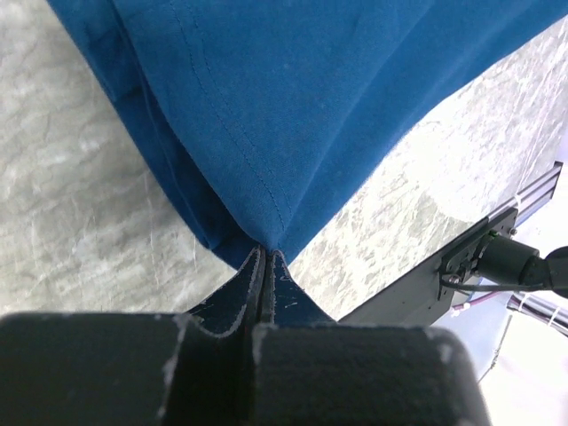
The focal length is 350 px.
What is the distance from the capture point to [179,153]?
0.529 feet

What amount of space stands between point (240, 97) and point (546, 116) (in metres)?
0.511

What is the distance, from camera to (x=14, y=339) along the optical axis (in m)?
0.033

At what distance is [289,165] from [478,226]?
38.2 cm

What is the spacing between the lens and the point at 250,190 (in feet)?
0.548

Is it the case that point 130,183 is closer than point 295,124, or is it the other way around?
point 130,183

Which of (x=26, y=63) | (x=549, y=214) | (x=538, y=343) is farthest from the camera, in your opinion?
(x=538, y=343)

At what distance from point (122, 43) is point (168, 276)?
0.386 ft

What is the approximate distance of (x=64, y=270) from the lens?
0.518ft

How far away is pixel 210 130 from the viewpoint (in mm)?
159

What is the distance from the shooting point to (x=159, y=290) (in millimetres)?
193

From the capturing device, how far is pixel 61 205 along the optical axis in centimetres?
14.8

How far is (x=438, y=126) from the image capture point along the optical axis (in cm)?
31.3

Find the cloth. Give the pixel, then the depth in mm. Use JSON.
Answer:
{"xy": [294, 106], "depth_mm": 181}

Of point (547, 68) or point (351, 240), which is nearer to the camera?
point (351, 240)

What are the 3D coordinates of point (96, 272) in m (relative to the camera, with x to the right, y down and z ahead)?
(-0.091, 0.028, 0.167)

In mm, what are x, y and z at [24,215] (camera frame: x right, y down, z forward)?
(-106, 0, 141)
